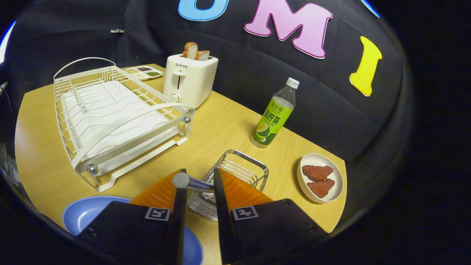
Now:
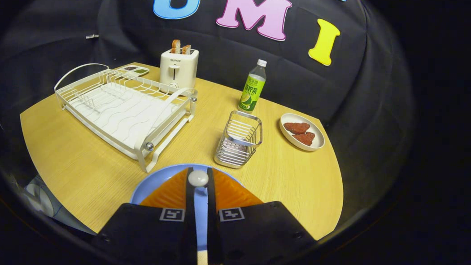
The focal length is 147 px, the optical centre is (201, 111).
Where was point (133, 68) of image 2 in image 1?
[146, 70]
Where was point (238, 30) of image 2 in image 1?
[270, 40]
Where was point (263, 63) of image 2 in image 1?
[295, 83]
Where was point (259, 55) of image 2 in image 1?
[290, 74]
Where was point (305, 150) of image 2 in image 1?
[315, 202]
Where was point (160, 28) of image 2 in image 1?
[184, 30]
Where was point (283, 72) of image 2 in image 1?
[317, 98]
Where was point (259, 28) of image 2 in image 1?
[295, 41]
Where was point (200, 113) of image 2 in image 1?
[198, 137]
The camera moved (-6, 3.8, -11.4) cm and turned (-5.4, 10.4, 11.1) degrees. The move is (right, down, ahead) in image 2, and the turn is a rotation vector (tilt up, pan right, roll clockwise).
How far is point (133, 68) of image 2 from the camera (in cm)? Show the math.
Same point in image 1: (146, 70)
Lens distortion: too large to triangulate
Depth by eye ≈ 66.5 cm
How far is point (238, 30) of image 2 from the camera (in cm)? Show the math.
Same point in image 1: (270, 40)
Lens distortion: too large to triangulate
Depth by eye ≈ 59.0 cm
